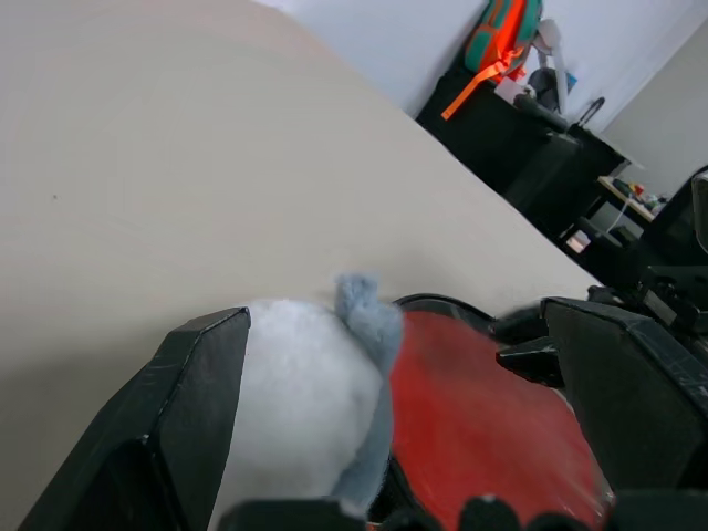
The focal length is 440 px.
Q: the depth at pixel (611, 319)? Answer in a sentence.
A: The camera sees pixel (611, 319) at a depth of 8 centimeters.
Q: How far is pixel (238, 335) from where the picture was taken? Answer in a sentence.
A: In camera coordinates, pixel (238, 335) has a depth of 10 centimeters.
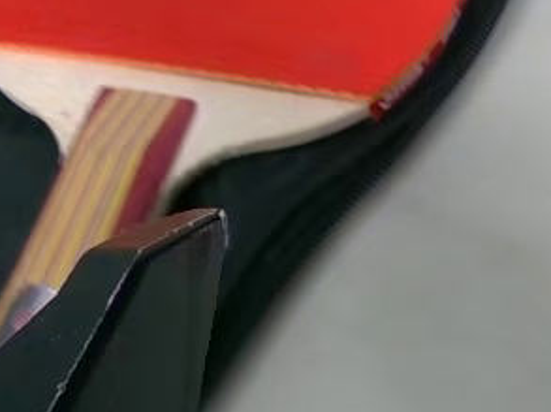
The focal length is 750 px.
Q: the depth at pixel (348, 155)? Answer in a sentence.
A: The camera sees pixel (348, 155) at a depth of 18 centimeters.
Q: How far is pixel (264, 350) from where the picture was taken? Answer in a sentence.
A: In camera coordinates, pixel (264, 350) has a depth of 17 centimeters.
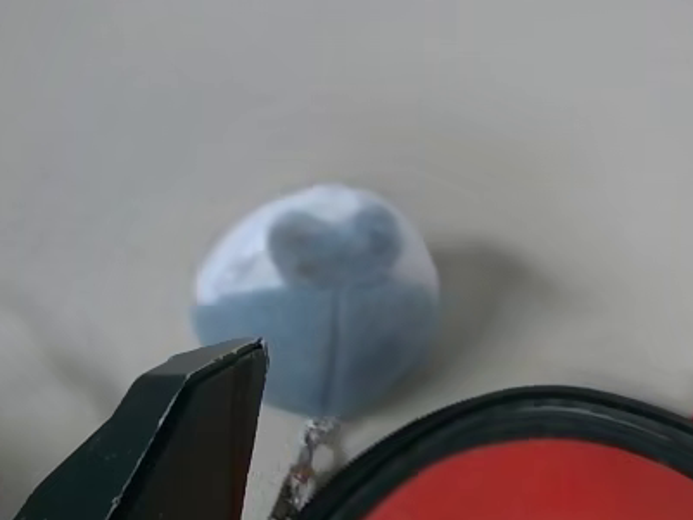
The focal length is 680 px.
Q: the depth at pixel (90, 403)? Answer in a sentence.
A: The camera sees pixel (90, 403) at a depth of 28 centimeters.
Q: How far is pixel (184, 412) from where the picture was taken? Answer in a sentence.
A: In camera coordinates, pixel (184, 412) has a depth of 7 centimeters.
